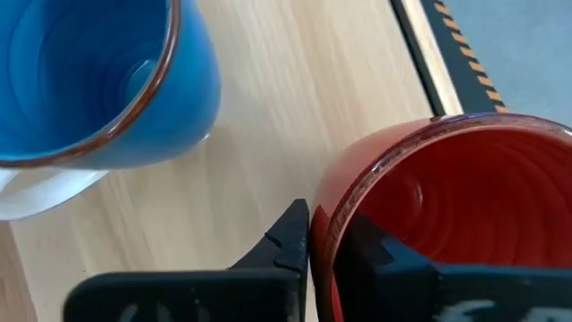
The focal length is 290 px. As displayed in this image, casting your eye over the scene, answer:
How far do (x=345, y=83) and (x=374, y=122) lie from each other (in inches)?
1.33

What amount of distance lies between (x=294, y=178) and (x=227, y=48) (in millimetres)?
94

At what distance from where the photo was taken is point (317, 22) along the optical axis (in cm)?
19.5

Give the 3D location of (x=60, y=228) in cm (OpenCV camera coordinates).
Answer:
(-17.7, 5.1, 21.9)

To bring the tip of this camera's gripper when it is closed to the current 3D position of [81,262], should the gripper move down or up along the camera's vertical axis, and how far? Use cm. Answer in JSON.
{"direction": "down", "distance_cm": 5.8}

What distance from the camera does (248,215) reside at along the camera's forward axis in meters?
0.177

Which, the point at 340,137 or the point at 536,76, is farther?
the point at 536,76

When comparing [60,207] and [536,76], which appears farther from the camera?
[536,76]

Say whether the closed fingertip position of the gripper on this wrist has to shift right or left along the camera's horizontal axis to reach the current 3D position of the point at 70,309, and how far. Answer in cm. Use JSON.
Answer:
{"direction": "left", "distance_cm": 3.9}

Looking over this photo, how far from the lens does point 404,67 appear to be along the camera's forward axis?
0.193 metres

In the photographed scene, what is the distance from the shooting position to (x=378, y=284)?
6.0 centimetres

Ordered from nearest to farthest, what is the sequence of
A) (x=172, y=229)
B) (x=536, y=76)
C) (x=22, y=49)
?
(x=22, y=49), (x=172, y=229), (x=536, y=76)

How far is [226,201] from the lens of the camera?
0.586ft

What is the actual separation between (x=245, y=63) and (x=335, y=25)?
66 millimetres

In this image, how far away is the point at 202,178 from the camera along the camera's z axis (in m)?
0.181

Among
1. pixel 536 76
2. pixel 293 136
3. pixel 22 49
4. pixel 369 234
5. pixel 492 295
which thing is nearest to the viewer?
pixel 492 295

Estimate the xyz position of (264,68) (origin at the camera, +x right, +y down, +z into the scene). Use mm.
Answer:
(-17, -59, 185)

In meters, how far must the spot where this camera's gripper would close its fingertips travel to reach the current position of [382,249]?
0.043

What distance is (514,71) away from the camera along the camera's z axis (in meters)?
1.096

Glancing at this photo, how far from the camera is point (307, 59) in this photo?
0.626 feet

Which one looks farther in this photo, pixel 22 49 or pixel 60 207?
pixel 60 207

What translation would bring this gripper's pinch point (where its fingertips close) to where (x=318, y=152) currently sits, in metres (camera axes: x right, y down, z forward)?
(0.006, -0.024, 0.070)

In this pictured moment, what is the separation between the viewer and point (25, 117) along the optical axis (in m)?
0.113

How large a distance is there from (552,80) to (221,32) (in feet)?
4.574

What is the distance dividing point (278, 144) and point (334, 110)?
4.6 cm

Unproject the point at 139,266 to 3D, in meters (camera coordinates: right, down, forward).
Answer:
(-0.115, 0.079, 0.218)
